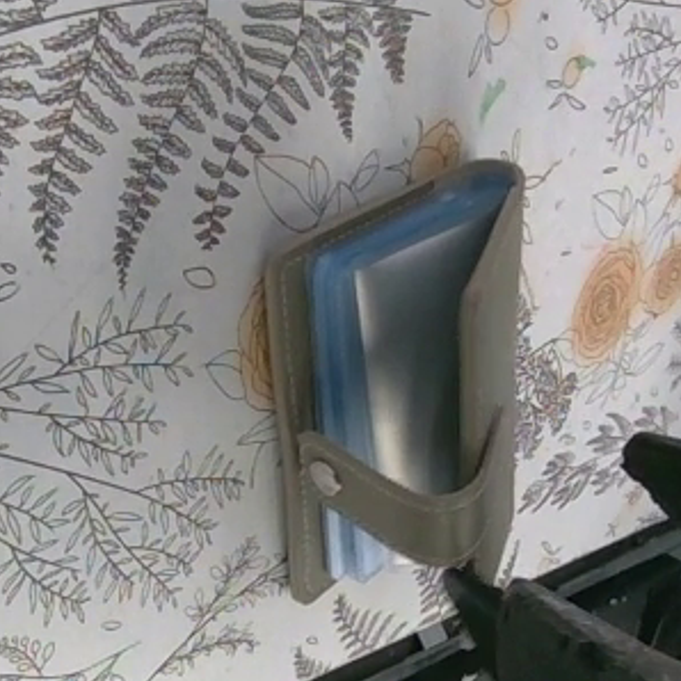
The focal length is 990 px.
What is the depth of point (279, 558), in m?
0.27
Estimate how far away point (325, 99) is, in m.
0.21
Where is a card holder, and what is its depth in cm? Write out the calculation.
Pixel: (442, 529)
Edges: (390, 200), (422, 560)
Span in the image = √((422 - 390)² + (560 - 200)²) = 361 px
Actual span ≈ 8.6 cm
Depth = focal length · actual span / span in the image = 990 · 8.6 / 361 = 23.6 cm
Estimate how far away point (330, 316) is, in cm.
22.6
